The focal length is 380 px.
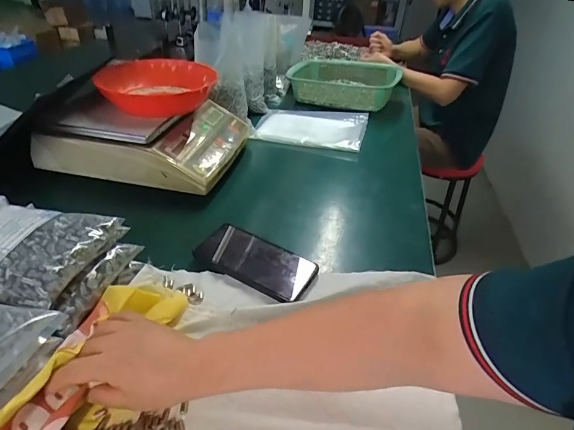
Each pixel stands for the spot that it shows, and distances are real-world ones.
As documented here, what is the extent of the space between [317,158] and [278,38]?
0.439 m

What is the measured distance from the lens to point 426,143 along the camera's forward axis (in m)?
1.305

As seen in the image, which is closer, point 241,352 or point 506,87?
point 241,352

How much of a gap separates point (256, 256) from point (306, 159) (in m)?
0.371

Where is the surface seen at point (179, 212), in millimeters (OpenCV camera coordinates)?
(-184, -4, 650)

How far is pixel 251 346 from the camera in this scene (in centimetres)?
33.5

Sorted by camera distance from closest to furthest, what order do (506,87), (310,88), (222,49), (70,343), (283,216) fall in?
1. (70,343)
2. (283,216)
3. (222,49)
4. (310,88)
5. (506,87)

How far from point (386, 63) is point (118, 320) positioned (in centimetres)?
104.0

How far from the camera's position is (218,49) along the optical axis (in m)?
0.840

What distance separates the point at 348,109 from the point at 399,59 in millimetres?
442

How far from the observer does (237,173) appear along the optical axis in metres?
0.785

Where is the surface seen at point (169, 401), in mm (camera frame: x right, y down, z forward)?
(-102, 164, 331)

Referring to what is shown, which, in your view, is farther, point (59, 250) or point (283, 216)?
point (283, 216)

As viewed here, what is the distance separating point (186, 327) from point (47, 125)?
44.2cm

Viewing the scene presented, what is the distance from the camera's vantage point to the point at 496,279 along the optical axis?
279mm

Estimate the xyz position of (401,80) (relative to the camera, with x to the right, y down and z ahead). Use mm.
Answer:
(318, -373, 1046)

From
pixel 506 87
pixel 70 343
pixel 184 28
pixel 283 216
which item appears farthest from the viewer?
pixel 184 28

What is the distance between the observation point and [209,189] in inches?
24.84

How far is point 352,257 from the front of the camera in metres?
0.549

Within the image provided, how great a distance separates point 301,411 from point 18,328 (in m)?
0.258

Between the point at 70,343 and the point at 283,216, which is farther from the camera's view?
the point at 283,216

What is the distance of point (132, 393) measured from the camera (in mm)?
325

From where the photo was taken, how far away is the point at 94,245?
416 millimetres
